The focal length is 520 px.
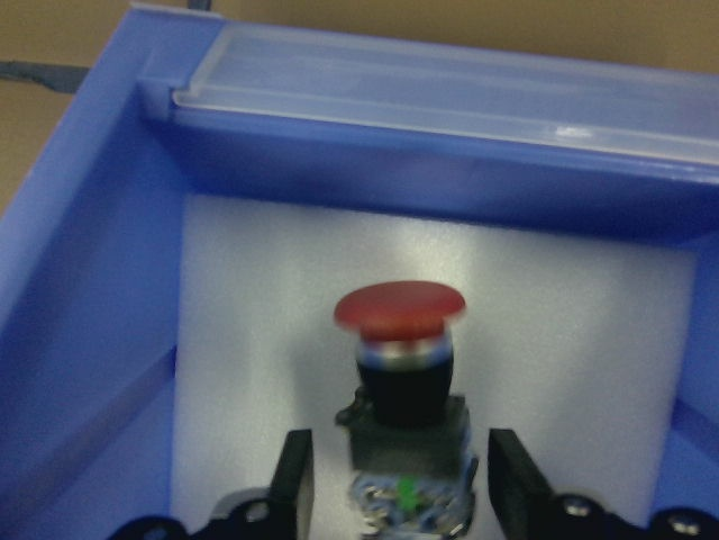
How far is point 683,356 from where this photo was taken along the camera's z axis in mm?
181

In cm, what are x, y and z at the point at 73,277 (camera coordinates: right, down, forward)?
(-6.2, 0.2, 11.3)

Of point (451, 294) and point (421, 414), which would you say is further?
point (451, 294)

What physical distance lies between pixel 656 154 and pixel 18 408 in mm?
158

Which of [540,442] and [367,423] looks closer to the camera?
[367,423]

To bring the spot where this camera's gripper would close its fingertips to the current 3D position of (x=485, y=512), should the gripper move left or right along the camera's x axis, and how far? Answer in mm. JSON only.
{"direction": "right", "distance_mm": 33}

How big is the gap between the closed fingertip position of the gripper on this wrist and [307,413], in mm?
42

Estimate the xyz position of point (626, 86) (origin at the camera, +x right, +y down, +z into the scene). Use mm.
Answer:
(76, -53, 150)

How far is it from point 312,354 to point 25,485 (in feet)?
0.313

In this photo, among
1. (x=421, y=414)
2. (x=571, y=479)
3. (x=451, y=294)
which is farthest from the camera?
(x=451, y=294)

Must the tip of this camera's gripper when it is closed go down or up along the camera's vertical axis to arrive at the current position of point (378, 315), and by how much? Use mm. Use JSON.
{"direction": "up", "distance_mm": 44}

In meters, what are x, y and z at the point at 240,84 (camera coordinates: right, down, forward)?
(-0.032, -0.048, 0.137)

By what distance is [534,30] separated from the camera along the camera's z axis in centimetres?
19.6

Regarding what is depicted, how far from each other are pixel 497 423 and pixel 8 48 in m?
0.230

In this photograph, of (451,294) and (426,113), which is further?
(451,294)

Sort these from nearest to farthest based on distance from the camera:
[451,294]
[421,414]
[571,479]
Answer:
[571,479]
[421,414]
[451,294]

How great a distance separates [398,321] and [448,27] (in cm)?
11.9

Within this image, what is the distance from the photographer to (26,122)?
201 millimetres

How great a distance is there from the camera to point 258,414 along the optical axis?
18.6cm

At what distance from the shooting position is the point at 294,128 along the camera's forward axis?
0.136 meters

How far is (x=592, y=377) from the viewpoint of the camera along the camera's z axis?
0.184 m

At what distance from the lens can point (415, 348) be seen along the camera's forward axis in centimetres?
14.3

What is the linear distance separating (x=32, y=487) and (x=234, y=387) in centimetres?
8.2

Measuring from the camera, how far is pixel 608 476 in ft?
0.623

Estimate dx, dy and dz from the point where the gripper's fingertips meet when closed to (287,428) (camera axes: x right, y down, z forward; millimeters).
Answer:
(-39, -1, 27)

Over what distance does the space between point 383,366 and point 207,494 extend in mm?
96

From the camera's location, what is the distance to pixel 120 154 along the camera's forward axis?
0.126 meters
